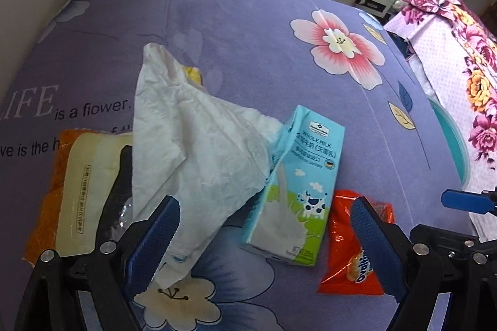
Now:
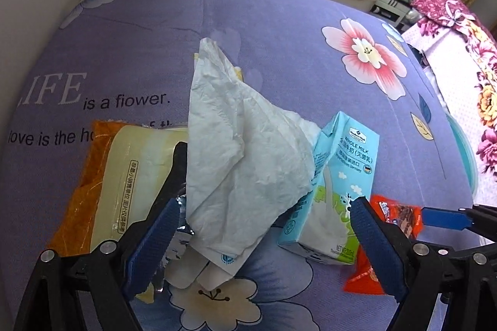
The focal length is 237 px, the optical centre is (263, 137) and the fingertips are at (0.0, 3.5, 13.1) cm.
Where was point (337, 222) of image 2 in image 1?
[293, 222]
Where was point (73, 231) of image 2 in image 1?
[45, 233]
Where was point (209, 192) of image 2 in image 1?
[152, 194]
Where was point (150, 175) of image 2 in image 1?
[101, 179]
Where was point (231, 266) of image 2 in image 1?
[182, 266]
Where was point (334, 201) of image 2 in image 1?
[289, 200]
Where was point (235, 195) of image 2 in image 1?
[180, 197]
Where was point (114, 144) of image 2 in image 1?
[72, 151]
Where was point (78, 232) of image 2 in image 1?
[49, 234]
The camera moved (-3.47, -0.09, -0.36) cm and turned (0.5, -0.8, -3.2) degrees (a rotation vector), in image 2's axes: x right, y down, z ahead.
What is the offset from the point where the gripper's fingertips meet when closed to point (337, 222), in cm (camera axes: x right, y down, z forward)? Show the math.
In image 1: (293, 222)
Lens distortion: too large to triangulate
Depth: about 15.3 cm
Right of the camera: about 5.2 cm
Down from the camera: about 6.0 cm
From the fingertips = (right, down, depth) - fingertips = (5.2, 6.0, 15.3) - (0.0, 3.5, 13.1) = (5.2, 2.5, 2.2) cm
Between the fingers? no
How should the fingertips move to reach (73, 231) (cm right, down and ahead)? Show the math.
In image 1: (45, 233)
Lens distortion: too large to triangulate
Depth: about 11.8 cm
Right of the camera: about -13.4 cm
Down from the camera: about 6.7 cm
From the fingertips = (right, down, depth) - fingertips = (-13.4, 6.7, 11.8) - (0.0, 3.5, 13.1) = (-13.4, 3.2, -1.3) cm
Between the fingers? no
